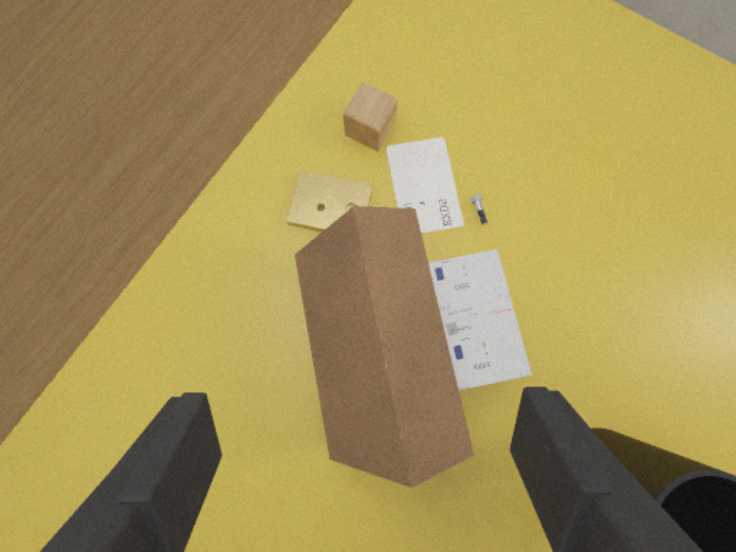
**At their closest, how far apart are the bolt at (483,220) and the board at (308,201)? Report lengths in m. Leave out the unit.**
0.085

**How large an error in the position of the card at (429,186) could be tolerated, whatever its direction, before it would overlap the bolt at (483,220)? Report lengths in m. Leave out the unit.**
0.010

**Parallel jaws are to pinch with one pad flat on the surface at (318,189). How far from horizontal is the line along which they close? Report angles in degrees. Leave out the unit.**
90

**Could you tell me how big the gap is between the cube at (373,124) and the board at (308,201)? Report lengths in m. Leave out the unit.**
0.035

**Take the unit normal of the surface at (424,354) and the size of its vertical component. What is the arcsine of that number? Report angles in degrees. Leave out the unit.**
57

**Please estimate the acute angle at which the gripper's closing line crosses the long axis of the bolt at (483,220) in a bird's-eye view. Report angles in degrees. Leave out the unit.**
75

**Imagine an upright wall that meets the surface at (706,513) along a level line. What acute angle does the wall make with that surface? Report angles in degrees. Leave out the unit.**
0

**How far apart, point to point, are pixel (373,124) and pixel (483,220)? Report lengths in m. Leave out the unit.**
0.123

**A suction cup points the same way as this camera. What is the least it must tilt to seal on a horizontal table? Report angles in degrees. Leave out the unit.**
10

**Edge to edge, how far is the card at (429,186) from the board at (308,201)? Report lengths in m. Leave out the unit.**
0.019

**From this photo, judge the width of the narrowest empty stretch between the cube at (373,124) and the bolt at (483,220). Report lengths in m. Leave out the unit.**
0.092

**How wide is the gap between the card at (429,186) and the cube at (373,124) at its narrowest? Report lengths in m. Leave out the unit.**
0.005

